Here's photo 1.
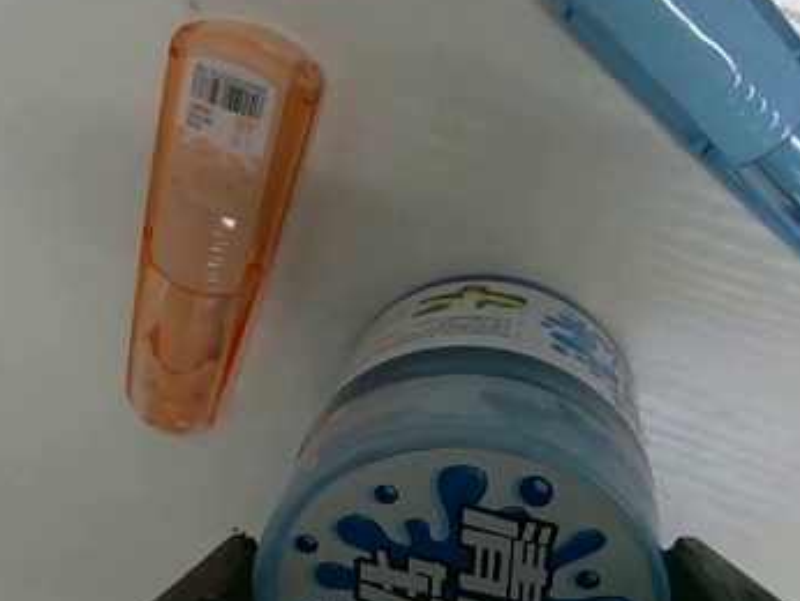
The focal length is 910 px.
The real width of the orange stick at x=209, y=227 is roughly 2.6 cm.
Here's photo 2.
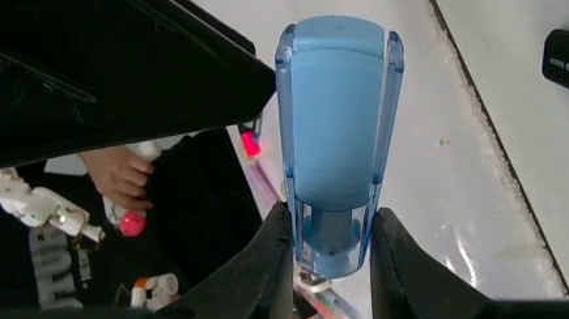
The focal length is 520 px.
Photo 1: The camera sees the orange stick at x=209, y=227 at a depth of 17.3 cm.
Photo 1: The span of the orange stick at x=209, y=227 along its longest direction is 8.4 cm.
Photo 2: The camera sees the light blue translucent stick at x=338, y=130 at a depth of 11.8 cm.
